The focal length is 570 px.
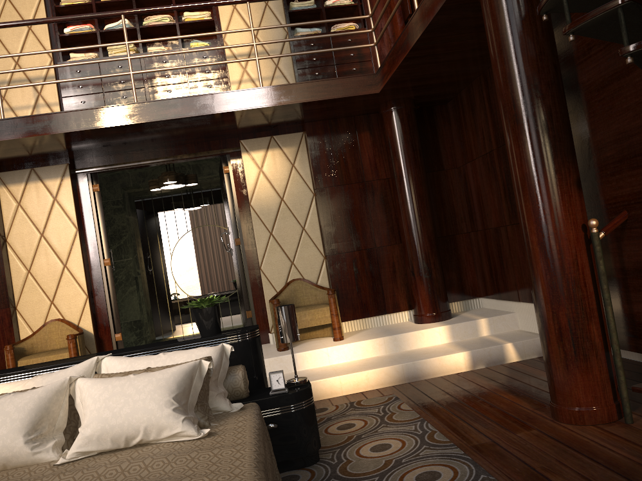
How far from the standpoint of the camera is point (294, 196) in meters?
5.20

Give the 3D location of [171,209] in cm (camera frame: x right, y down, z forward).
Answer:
(-182, -37, 694)

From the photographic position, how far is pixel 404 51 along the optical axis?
3.82 meters

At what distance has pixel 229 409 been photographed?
243cm

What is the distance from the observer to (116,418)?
6.77ft

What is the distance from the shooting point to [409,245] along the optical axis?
4.89 metres

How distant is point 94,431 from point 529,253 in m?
2.07

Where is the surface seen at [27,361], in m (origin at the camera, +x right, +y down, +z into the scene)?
(-2.27, 0.93, 4.41)

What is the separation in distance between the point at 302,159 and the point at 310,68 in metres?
0.88

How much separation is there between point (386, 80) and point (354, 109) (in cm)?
69

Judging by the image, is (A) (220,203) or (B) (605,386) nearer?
(B) (605,386)

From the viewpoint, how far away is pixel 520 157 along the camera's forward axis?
9.01 ft

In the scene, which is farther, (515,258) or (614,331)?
(515,258)

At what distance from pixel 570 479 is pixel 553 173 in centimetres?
133

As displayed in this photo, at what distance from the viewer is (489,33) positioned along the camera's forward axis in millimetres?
2832

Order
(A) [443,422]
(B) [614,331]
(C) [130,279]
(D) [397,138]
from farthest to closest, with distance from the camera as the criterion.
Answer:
(C) [130,279], (D) [397,138], (A) [443,422], (B) [614,331]

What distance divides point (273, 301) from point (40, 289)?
203 cm

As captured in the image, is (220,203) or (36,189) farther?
(220,203)

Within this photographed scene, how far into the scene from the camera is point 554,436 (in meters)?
2.57

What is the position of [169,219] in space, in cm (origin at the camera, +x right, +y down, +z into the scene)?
(-184, -25, 692)

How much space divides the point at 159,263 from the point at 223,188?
1755 mm

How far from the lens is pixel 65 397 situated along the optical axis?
2.21 meters

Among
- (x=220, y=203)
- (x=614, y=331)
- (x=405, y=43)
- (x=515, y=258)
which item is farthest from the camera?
(x=220, y=203)
